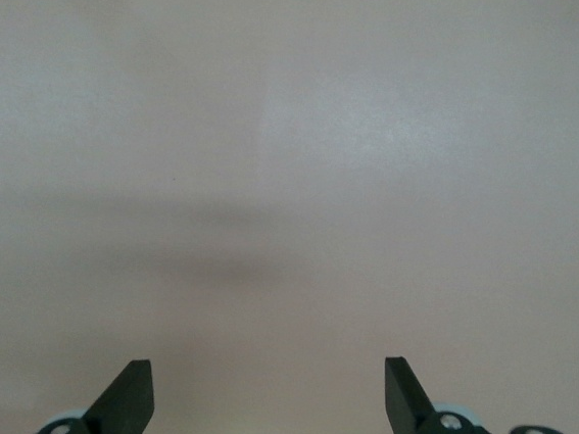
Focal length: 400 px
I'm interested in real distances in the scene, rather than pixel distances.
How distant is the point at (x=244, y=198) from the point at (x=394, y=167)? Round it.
That's roughly 24 cm.
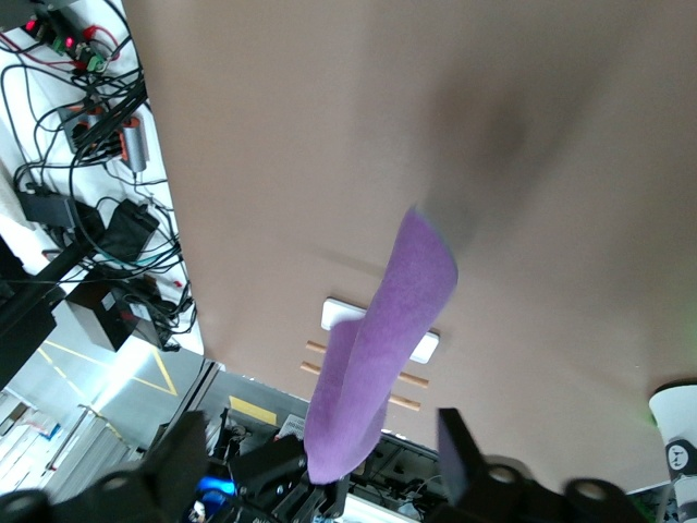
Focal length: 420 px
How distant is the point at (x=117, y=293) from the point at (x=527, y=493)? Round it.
That's roughly 119 cm.
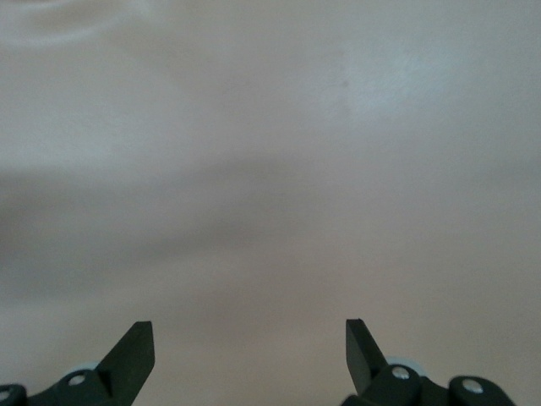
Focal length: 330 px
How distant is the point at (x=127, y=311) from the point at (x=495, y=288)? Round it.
That's roughly 69 cm.
